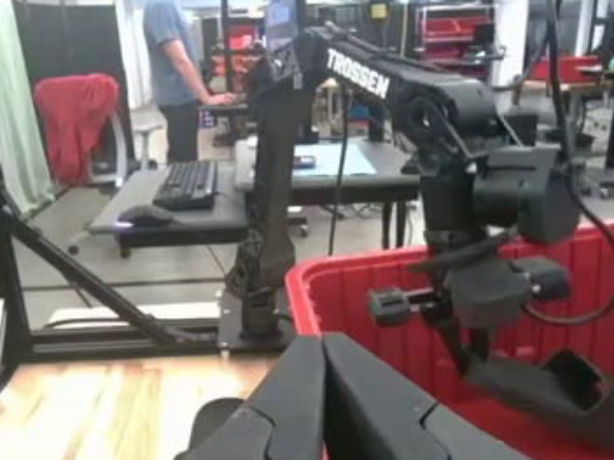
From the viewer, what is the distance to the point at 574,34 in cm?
529.9

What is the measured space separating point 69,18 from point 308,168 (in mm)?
4018

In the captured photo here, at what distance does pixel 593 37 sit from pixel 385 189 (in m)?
4.796

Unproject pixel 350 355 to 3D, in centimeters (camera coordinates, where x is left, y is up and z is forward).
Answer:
(-0.7, -2.1, 9.2)

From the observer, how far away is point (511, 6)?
16.849 feet

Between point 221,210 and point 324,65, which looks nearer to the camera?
point 324,65

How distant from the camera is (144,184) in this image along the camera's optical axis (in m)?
1.530

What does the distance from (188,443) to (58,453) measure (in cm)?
14.8

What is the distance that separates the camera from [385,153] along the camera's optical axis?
157.2 cm

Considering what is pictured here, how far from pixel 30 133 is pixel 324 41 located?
12.737 ft

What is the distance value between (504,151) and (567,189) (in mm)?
56

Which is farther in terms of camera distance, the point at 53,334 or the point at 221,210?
the point at 221,210

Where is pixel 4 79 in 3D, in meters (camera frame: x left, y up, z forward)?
(2.057, 1.022, 3.753)

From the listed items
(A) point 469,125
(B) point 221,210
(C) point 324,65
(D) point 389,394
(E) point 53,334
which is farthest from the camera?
(B) point 221,210

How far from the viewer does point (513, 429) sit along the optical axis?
0.606 m

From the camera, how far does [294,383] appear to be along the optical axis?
8.1 cm

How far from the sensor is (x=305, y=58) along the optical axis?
63.4cm

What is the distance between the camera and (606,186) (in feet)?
16.066

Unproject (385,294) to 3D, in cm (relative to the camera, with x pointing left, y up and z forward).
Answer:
(-7.4, -6.2, 54.4)

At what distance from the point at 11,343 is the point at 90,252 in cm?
302.1

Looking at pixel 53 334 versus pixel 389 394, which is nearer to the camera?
pixel 389 394

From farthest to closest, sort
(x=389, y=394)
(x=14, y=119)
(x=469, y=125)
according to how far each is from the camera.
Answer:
(x=14, y=119) → (x=469, y=125) → (x=389, y=394)

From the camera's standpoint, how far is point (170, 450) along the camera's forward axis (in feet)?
2.041
